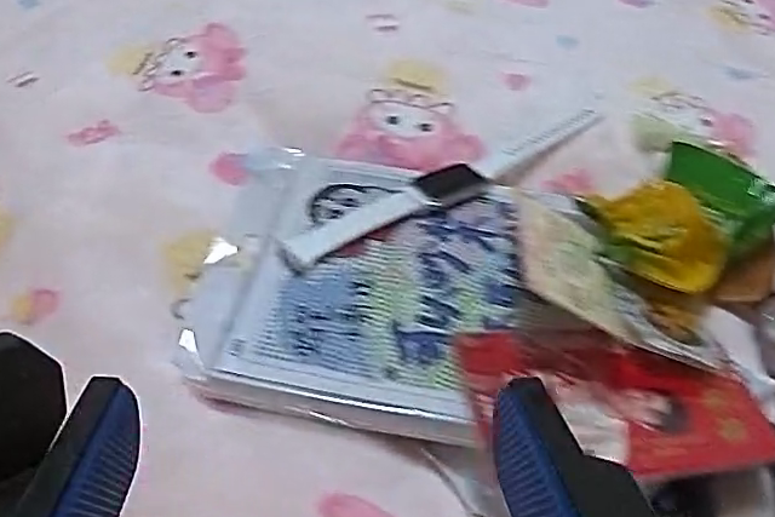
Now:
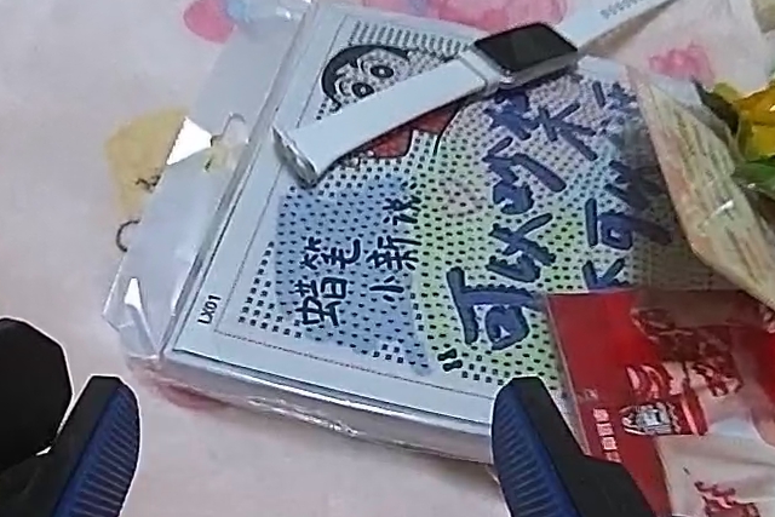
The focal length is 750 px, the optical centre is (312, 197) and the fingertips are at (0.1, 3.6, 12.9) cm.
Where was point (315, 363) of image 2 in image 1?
[305, 377]
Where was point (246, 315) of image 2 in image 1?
[260, 350]
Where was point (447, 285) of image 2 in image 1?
[389, 331]
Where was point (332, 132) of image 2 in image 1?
[315, 241]
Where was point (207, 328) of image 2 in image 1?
[236, 359]
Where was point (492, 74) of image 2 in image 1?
[425, 201]
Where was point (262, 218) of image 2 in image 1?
[269, 295]
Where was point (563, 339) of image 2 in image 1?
[464, 360]
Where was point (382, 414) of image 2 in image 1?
[351, 406]
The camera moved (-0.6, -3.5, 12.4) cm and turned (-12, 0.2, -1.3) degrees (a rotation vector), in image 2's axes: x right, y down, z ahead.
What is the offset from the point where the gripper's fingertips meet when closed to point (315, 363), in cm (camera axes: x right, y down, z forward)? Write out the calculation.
In image 1: (305, 377)
Lens distortion: small
Corrected for the turn = (305, 377) rotated by (12, -0.2, 1.3) degrees = (300, 216)
Disparity in y = 216 - 363 = -147 px
Pixels from centre = 216 - 197 = 19 px
Depth = (focal length * move down - pixels from centre * move ahead) / disparity = (750 * (-3.5) - 19 * 12.4) / (-147) = (-2625 - 235.6) / (-147) = -2860.6 / (-147) = 19.5 cm
Right of the camera = (x - centre x) * depth / focal length = (315 - 312) * 19.5 / 750 = 0.1 cm
Down from the camera = (y - centre y) * depth / focal length = (363 - 197) * 19.5 / 750 = 4.3 cm
Offset = (right, down, depth) - fingertips = (0.1, 4.3, 19.5) - (0.1, 3.6, 12.9) = (0.0, 0.7, 6.6) cm
Is that point where the fingertips would close? no
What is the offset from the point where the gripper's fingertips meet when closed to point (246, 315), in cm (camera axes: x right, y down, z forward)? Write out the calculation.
In image 1: (260, 350)
Lens distortion: small
Corrected for the turn = (260, 350) rotated by (12, -0.2, 1.3) degrees = (257, 190)
Disparity in y = 190 - 315 = -125 px
Pixels from centre = 190 - 197 = -7 px
Depth = (focal length * move down - pixels from centre * move ahead) / disparity = (750 * (-3.5) - (-7) * 12.4) / (-125) = (-2625 - (-86.8)) / (-125) = -2538.2 / (-125) = 20.3 cm
Right of the camera = (x - centre x) * depth / focal length = (246 - 312) * 20.3 / 750 = -1.8 cm
Down from the camera = (y - centre y) * depth / focal length = (315 - 197) * 20.3 / 750 = 3.2 cm
Offset = (right, down, depth) - fingertips = (-1.8, 3.2, 20.3) - (0.1, 3.6, 12.9) = (-1.9, -0.4, 7.4) cm
Is that point where the fingertips would close? no
